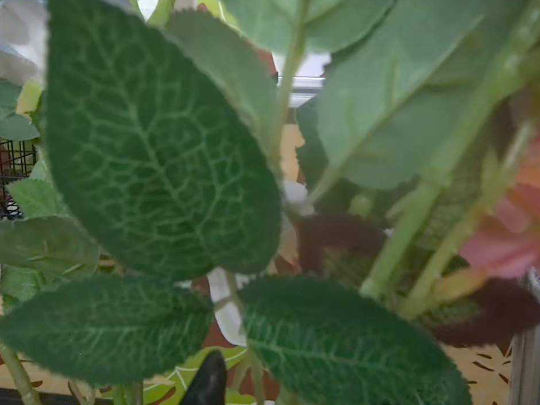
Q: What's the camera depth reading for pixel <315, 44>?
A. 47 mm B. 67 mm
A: B.
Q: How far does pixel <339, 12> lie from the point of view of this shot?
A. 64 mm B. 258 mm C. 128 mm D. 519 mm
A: A.
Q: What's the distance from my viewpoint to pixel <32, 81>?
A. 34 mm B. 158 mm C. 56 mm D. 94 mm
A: B.
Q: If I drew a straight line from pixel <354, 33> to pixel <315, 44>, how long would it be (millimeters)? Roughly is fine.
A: 7 mm
